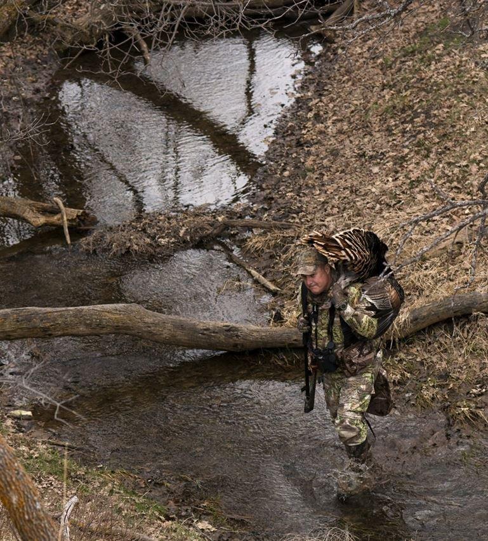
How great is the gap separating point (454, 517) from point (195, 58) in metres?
25.8

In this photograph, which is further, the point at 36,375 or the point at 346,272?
the point at 36,375

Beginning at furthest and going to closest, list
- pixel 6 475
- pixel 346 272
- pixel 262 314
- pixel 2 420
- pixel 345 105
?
pixel 345 105 → pixel 262 314 → pixel 2 420 → pixel 346 272 → pixel 6 475

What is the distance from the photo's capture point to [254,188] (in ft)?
80.5

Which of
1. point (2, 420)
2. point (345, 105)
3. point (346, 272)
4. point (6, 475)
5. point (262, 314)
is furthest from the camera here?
point (345, 105)

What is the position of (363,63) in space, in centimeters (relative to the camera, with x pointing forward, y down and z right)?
(3052, -450, 260)

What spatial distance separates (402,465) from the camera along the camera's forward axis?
1287 centimetres

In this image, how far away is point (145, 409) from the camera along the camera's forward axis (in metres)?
15.3

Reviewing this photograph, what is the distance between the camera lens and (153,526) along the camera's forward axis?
11.2 metres

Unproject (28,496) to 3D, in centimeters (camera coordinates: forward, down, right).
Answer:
(733, 118, -112)

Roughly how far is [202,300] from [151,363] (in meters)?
2.51

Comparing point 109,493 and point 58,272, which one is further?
point 58,272

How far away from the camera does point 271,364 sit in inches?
645

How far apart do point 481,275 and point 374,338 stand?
17.9ft

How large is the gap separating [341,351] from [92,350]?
659 centimetres

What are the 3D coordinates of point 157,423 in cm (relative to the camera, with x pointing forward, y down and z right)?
(1475, 161, -91)

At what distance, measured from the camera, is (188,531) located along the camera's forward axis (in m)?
11.1

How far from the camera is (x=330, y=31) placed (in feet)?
115

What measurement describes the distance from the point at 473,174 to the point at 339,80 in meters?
10.7

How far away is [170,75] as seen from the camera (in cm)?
3422

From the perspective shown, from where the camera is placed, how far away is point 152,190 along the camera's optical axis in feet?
82.1

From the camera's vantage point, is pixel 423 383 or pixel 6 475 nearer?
pixel 6 475

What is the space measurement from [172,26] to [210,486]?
93.3 feet
